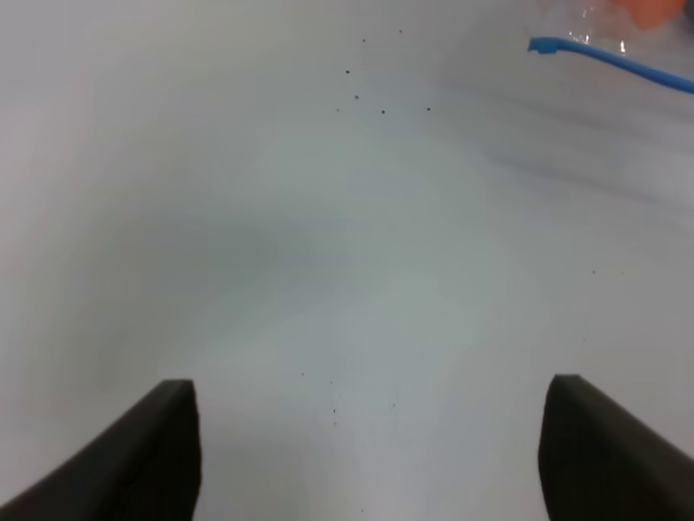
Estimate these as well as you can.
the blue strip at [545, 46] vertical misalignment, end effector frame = 31 millimetres up.
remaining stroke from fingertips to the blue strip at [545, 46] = 421 millimetres.
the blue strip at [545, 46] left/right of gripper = Right.
